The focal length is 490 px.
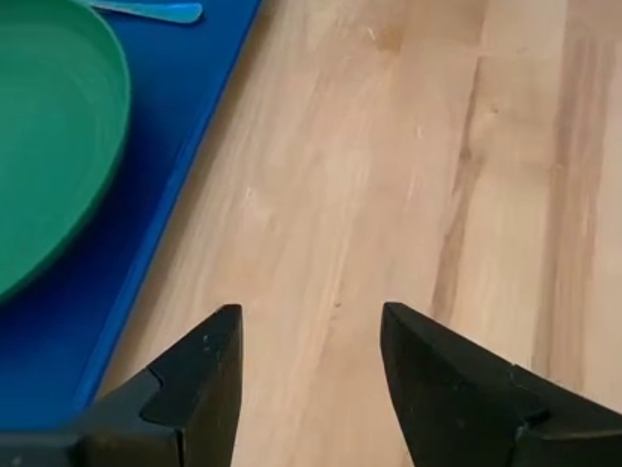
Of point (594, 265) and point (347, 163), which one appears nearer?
point (594, 265)

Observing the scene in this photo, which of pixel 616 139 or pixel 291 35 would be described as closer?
pixel 616 139

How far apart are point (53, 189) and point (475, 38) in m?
0.283

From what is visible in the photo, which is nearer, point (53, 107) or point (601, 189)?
point (601, 189)

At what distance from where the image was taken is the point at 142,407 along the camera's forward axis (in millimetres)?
60

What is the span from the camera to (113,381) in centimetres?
24.2

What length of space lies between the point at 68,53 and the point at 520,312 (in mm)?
321

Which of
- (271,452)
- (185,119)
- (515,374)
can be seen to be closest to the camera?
(515,374)

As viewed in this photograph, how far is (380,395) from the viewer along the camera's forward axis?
0.230 meters

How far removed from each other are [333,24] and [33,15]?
20.9 centimetres

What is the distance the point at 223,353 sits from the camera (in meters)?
0.079

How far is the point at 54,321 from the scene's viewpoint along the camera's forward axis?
0.259m

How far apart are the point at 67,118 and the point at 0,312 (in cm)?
13.2

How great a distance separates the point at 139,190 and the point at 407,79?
180 mm

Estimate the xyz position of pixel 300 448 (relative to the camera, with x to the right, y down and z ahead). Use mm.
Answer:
(-5, 99, 222)

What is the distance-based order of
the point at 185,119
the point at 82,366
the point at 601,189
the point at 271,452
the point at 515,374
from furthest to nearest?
1. the point at 185,119
2. the point at 601,189
3. the point at 82,366
4. the point at 271,452
5. the point at 515,374

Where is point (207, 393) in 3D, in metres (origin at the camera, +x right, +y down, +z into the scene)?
(-0.015, 0.023, 0.068)

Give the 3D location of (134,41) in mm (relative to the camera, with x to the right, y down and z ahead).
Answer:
(-131, -142, 353)

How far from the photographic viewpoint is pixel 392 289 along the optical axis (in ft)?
0.828

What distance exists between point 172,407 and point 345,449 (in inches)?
7.10

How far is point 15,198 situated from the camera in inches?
11.52

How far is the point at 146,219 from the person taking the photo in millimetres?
284

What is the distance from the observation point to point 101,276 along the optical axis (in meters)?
0.269
